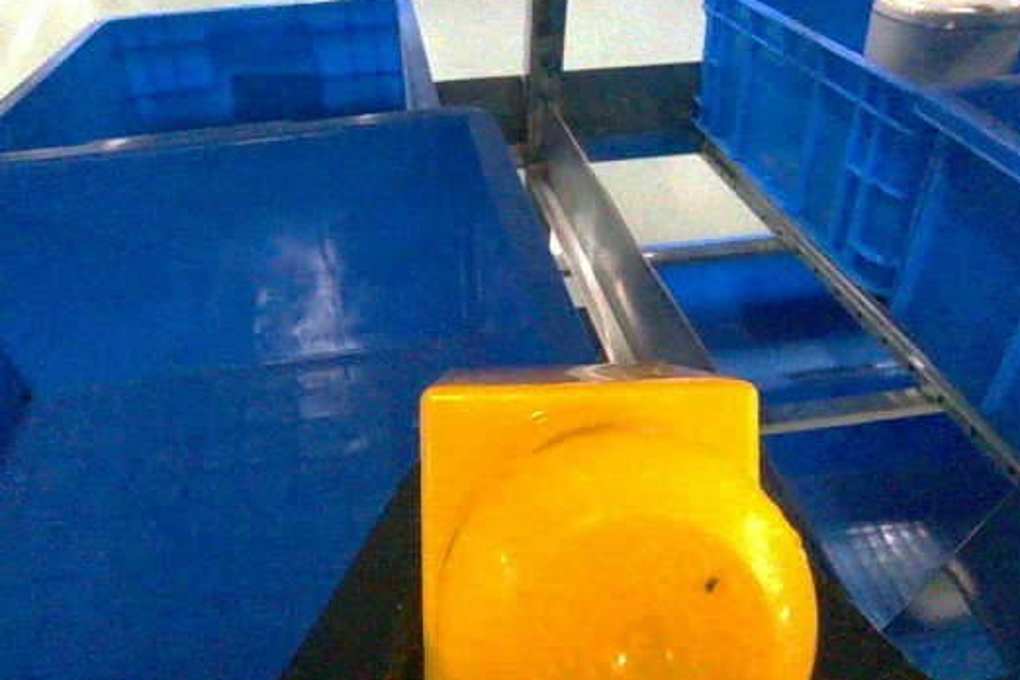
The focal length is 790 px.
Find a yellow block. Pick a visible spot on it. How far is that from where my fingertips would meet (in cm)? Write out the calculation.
Where the fingertips would meet: at (554, 497), depth ≈ 10.0 cm
Yellow block: at (617, 584), depth ≈ 5.9 cm
Ahead = object depth − fingertip depth = 5.9 − 10.0 = -4.1 cm
Right of the fingertips ≈ 0.1 cm
Down from the fingertips ≈ -0.3 cm
Total distance = √(ahead² + right² + down²) = √((-4.1)² + 0.1² + (-0.3)²) = 4.1 cm
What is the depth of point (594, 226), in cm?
77.4
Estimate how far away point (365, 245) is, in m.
0.51
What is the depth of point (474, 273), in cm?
49.5
